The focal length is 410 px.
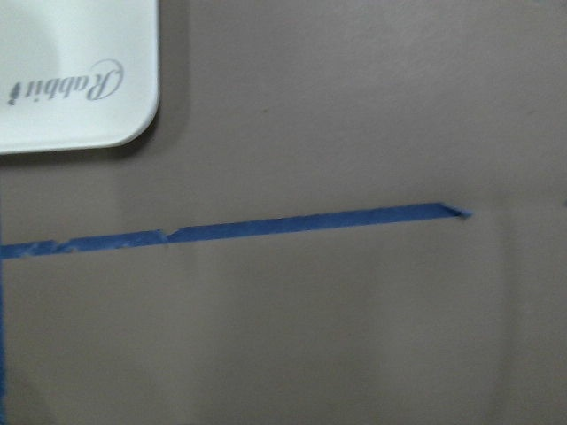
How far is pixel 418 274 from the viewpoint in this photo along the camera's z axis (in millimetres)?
249

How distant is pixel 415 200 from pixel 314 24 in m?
0.129

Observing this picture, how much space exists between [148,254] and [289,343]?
0.109 meters

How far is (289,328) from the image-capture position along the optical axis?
0.258 m

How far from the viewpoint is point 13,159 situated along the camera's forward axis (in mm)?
290

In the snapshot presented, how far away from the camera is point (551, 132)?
241 millimetres

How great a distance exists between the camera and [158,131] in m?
0.275

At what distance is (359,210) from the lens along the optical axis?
0.255m

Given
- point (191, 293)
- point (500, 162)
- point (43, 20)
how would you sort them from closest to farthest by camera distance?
1. point (500, 162)
2. point (191, 293)
3. point (43, 20)

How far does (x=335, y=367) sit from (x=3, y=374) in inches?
9.05

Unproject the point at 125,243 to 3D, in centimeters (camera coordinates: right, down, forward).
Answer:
(-10.7, 2.1, 27.5)

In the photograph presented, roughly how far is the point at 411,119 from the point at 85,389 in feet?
0.908

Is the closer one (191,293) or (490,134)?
(490,134)

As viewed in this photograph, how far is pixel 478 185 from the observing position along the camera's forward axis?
0.246 m

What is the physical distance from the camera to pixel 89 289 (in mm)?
278

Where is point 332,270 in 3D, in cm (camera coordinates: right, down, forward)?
(3.0, 3.7, 25.6)

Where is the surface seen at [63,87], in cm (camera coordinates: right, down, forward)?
(-15.3, -8.6, 28.3)

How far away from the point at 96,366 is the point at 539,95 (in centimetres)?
32.9

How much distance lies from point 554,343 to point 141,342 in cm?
25.4

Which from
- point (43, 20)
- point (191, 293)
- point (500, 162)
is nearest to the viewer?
point (500, 162)

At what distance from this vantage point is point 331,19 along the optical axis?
0.261 m

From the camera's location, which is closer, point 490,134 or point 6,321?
point 490,134

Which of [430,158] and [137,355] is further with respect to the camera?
[137,355]
